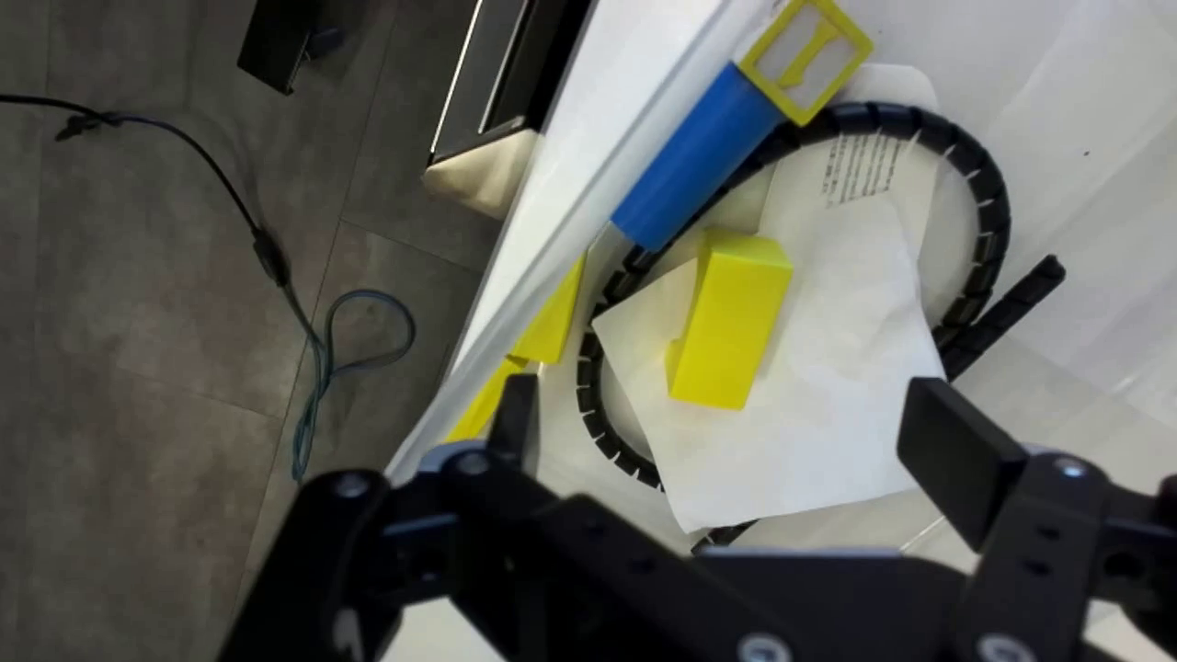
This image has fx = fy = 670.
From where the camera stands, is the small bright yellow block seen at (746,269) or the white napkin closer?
Going with the small bright yellow block.
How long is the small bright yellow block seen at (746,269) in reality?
Around 6.7 centimetres, longest side.
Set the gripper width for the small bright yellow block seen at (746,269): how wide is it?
My estimate is 3.2 centimetres.
